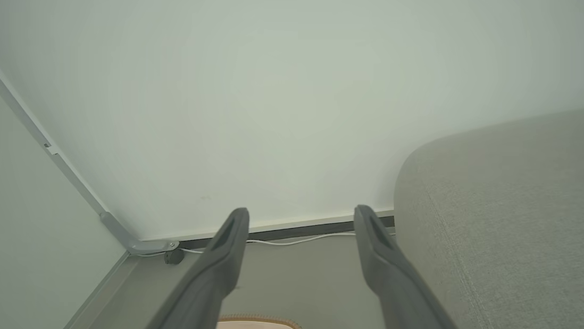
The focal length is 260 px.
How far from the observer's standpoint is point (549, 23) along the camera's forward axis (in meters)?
0.458

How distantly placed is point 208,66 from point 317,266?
57.4cm

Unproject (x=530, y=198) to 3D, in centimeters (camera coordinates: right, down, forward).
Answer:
(28.3, 4.1, 29.8)

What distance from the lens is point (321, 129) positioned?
65.2cm

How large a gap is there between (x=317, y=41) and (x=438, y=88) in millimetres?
276

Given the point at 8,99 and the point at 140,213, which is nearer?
the point at 8,99

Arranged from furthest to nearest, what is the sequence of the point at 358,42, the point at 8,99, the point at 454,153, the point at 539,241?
the point at 8,99, the point at 358,42, the point at 454,153, the point at 539,241

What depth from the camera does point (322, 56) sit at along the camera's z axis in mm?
556

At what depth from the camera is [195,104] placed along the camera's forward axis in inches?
25.91

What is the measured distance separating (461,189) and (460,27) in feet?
1.101

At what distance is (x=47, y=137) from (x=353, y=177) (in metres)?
0.888

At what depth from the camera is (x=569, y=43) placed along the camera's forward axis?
1.537ft

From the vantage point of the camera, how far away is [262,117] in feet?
2.152

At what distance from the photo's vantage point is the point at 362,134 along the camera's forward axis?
0.645 m

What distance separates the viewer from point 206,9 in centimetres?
53.3

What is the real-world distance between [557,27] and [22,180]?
127.0 cm

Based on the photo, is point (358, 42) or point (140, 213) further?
point (140, 213)

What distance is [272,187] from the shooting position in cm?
78.0

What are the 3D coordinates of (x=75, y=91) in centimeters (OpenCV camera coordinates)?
(-56.1, -18.8, 67.3)

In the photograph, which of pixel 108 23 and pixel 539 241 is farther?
pixel 108 23

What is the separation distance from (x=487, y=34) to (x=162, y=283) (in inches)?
42.78

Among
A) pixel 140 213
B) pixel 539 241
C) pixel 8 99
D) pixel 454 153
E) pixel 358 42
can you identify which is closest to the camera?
pixel 539 241

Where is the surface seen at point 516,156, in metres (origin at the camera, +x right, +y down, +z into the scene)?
(0.328, -0.011, 0.371)
